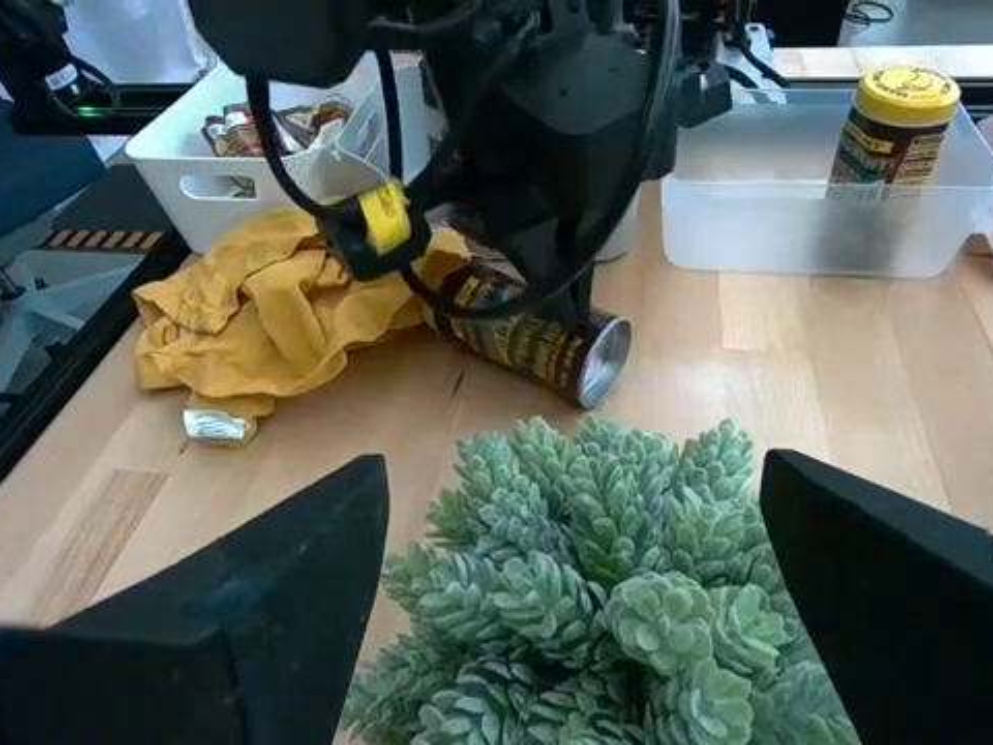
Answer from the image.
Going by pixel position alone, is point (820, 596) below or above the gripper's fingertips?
below

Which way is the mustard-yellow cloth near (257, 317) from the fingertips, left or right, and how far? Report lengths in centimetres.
14.6cm left

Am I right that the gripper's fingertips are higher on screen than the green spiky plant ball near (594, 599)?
yes

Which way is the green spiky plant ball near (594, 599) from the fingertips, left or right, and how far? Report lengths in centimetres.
0.9cm right

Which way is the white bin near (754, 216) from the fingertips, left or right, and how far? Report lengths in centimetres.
13.3cm right

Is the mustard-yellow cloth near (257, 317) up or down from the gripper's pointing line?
down

